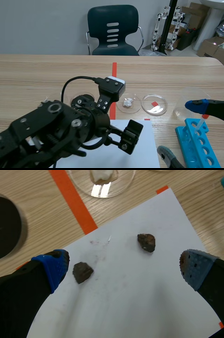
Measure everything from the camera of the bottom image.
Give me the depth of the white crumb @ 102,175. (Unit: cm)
18.0
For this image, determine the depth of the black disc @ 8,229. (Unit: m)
0.178
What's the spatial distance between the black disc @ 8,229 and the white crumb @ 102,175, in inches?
5.6
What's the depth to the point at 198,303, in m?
0.192
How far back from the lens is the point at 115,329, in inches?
7.3
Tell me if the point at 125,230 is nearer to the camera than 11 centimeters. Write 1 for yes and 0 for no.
0
